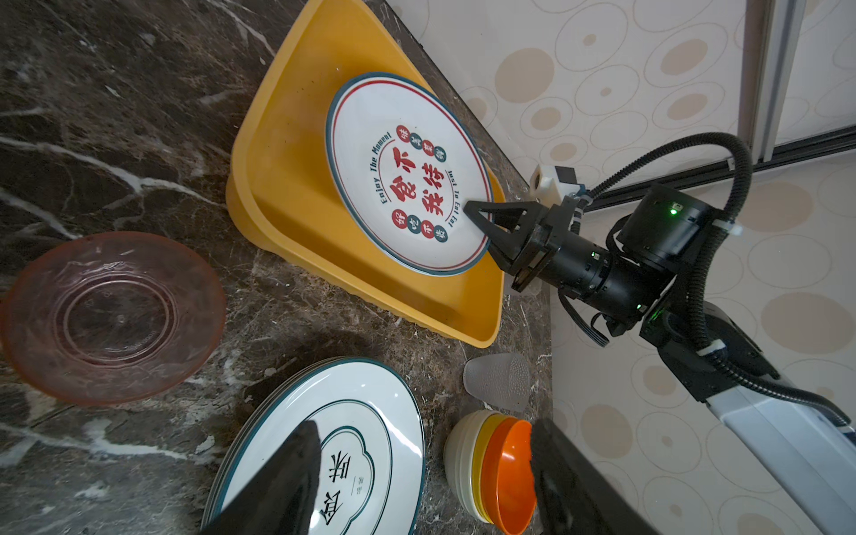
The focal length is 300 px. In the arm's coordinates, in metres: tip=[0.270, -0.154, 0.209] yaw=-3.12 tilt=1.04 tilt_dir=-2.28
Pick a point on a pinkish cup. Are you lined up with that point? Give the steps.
Pinkish cup: at (110, 319)
Where the gripper would land if it went straight down: (214, 387)
Error right in the image: about -0.062 m
Error up in the image: about 0.043 m
Image right, in the arm's axes = (cos(yaw), sin(yaw)) = (cos(-3.12), sin(-3.12)) = (-1.000, -0.022)
Image up, in the arm's axes = (-sin(yaw), cos(yaw)) = (0.022, -1.000)
Move = error right * image right + error up * image up = -0.062 * (-1.000, -0.022) + 0.043 * (0.022, -1.000) = (0.063, -0.042) m
New position = tip + move = (0.270, -0.154) + (0.063, -0.042) = (0.333, -0.196) m
Distance to move = sqrt(0.063^2 + (-0.042)^2) = 0.076 m
Lined up (within 0.02 m)? 0.076 >= 0.02, so no
